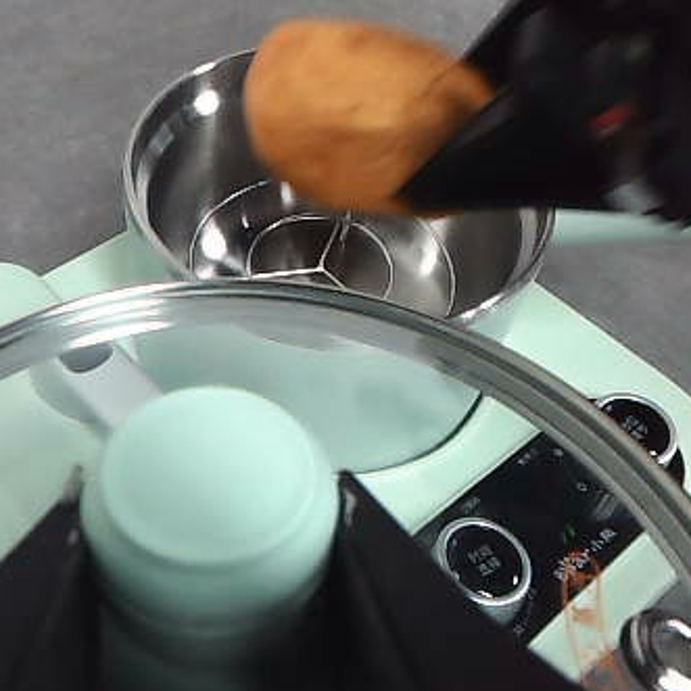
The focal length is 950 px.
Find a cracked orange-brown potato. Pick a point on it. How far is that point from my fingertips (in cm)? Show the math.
Where the fingertips would meet: pixel (219, 510), depth ≈ 12.3 cm
Cracked orange-brown potato: pixel (351, 103), depth ≈ 31.2 cm
Ahead = object depth − fingertip depth = 31.2 − 12.3 = 18.9 cm
Right of the fingertips ≈ 4.5 cm
Down from the fingertips ≈ -8.9 cm
Straight-line distance = √(ahead² + right² + down²) = √(18.9² + 4.5² + (-8.9)²) = 21.4 cm
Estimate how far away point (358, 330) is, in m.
0.180
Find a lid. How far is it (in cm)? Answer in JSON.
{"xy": [115, 547], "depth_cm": 10.3}
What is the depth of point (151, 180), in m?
0.354
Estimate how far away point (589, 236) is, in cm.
38.3
